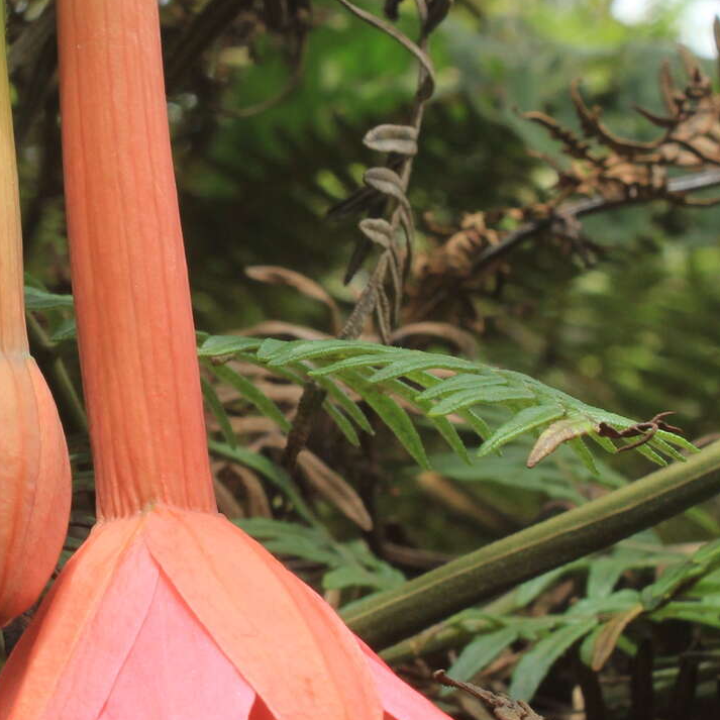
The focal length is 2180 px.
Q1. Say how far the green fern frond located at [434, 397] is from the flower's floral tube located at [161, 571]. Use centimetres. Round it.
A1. 3

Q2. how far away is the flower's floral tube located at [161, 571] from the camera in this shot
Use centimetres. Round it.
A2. 22

